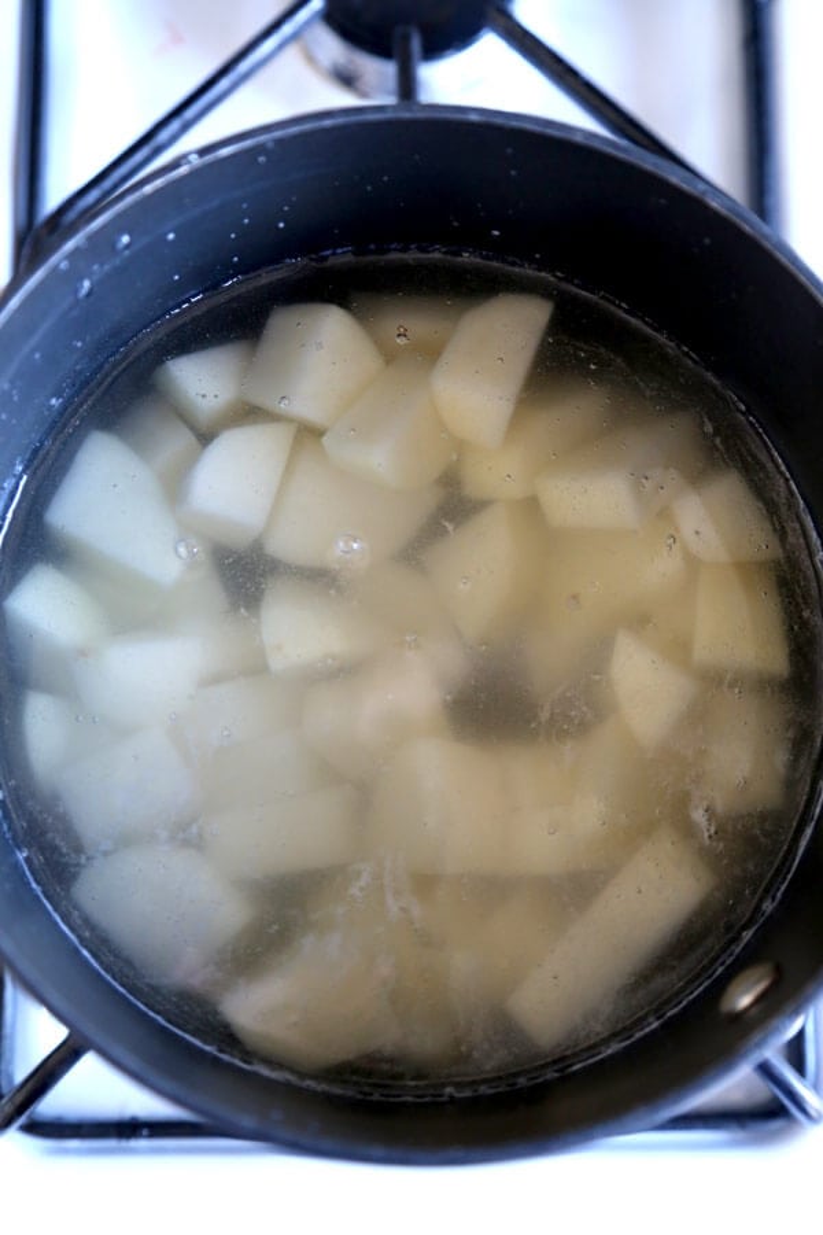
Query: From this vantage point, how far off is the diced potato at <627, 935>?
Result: 48.3 cm
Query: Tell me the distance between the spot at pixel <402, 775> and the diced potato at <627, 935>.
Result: 6.7 cm
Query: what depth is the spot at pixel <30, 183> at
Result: 50.9 cm
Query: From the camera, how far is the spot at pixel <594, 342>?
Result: 51.9 cm
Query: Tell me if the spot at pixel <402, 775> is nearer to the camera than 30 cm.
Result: no
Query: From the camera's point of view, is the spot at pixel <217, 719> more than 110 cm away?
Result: no
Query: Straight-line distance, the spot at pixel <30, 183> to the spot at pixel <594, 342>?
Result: 15.0 cm
